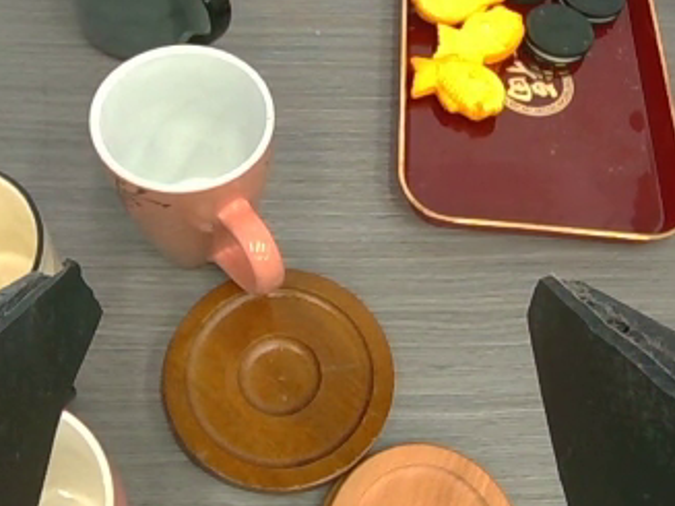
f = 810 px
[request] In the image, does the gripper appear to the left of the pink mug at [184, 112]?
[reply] No
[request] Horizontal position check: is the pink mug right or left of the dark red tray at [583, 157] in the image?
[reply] left
